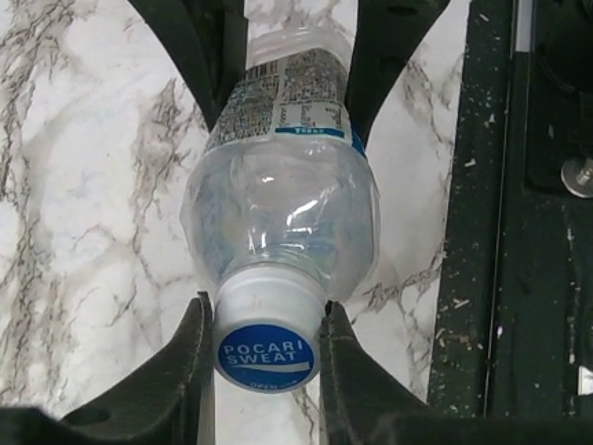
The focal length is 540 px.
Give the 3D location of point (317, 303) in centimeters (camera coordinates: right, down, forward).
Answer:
(0.5, 2.1, 13.6)

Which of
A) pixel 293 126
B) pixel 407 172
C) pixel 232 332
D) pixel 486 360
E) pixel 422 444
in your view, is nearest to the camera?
pixel 422 444

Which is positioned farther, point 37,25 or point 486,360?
point 37,25

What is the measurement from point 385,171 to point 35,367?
25.6 cm

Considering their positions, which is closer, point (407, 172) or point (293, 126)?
point (293, 126)

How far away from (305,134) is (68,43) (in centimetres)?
33.5

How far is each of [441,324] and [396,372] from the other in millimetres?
48

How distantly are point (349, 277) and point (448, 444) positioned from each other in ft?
0.440

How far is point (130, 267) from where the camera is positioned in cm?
35.0

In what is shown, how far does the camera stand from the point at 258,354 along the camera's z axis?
0.133 meters

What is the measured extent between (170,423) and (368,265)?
112 mm

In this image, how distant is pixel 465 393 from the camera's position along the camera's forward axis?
0.322 meters

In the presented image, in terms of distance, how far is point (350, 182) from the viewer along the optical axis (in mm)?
161

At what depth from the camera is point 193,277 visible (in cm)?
34.5

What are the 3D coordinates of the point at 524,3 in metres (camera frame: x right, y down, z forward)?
(0.174, -0.167, 0.415)

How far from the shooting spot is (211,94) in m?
0.195

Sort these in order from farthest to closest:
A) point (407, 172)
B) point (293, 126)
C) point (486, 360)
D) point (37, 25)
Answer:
point (37, 25)
point (407, 172)
point (486, 360)
point (293, 126)

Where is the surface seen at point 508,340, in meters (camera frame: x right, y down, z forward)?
(0.127, 0.071, 0.318)

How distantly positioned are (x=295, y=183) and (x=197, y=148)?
0.776 ft

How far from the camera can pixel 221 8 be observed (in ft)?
0.595

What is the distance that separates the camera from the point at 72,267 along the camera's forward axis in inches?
13.89

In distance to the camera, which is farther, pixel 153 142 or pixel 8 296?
pixel 153 142

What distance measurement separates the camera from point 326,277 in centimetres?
15.4
